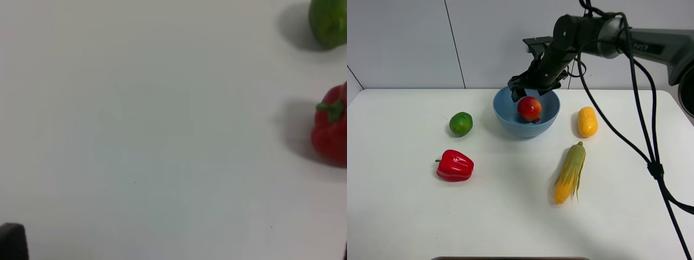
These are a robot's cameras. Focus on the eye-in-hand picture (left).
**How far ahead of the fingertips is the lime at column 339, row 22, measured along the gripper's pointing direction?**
0.337 meters ahead.

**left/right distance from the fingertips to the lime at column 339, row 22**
0.178 meters to the right to line up with the lime at column 339, row 22.

